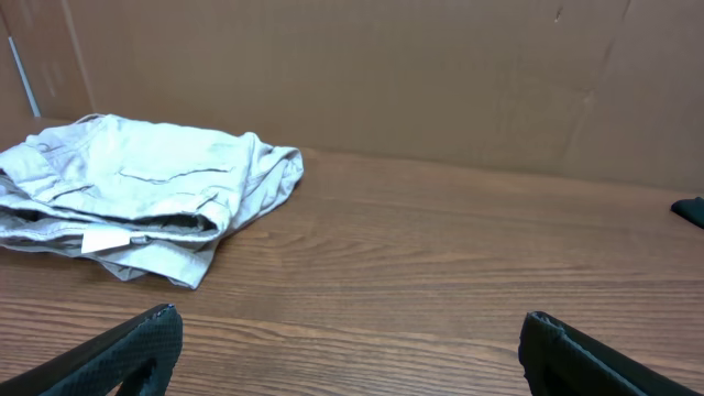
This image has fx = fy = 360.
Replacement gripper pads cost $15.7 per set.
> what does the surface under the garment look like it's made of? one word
Wood
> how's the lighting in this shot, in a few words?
fairly even, no harsh glare
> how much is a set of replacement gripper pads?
$15.7 per set
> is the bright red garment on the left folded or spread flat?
The garment on the left is a pale whitish blue, not red, and it's bunched up in folds.
> depth from camera for the surface at x=147, y=169
No need to be exact. Use a full sentence.
The camera sees the surface at x=147, y=169 at a depth of 417 mm.
